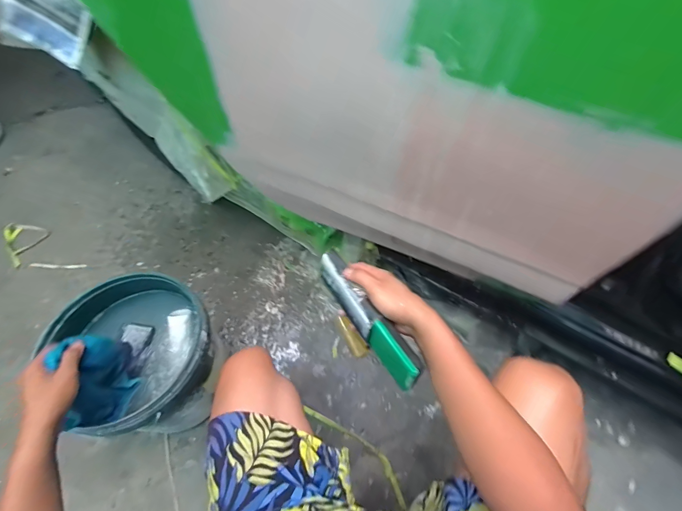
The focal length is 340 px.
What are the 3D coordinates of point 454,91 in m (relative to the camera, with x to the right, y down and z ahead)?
(0.135, -0.194, 0.397)

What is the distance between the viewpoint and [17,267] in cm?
111.0

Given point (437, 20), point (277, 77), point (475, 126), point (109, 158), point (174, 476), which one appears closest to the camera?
point (437, 20)

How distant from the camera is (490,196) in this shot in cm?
49.6

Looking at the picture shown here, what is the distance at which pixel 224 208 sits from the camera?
3.823ft

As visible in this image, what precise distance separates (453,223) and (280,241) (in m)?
0.69

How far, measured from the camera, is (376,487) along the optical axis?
0.78 metres

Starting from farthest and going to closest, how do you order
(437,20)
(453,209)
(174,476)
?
(174,476) > (453,209) > (437,20)

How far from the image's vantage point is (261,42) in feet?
1.99

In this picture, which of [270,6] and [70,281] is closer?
[270,6]

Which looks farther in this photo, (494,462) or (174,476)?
(174,476)

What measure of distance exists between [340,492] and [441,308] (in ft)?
2.00

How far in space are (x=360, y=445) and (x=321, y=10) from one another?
94.1cm

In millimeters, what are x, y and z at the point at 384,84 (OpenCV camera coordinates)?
(95, -375, 736)

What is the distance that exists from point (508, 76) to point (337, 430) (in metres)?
0.82

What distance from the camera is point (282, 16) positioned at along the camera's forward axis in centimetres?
59.2

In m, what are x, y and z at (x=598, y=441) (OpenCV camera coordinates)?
(0.644, 0.467, 0.841)

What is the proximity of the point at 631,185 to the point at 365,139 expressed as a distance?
0.55 metres

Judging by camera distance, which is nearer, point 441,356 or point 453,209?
point 441,356

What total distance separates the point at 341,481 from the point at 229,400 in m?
0.25

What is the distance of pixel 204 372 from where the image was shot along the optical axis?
712mm

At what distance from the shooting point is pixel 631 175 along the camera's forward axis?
1.252 ft

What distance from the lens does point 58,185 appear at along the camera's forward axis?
1.44 meters
